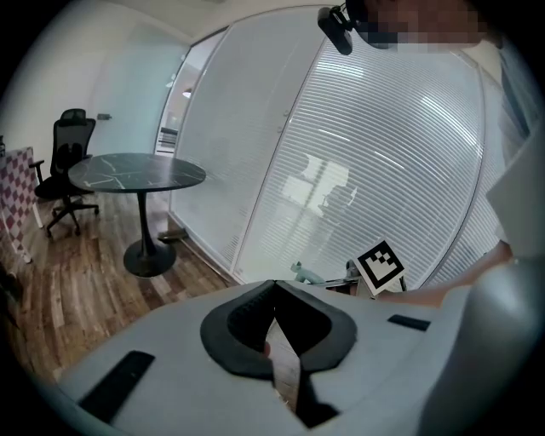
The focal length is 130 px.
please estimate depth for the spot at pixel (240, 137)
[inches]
28.4 inches
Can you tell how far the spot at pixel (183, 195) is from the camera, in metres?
1.114 metres
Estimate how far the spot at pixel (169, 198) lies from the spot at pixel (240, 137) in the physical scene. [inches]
45.2 inches
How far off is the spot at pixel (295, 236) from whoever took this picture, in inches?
28.0 inches
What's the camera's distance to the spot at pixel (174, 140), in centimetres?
178.9 centimetres
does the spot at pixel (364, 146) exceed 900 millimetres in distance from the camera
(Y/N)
N
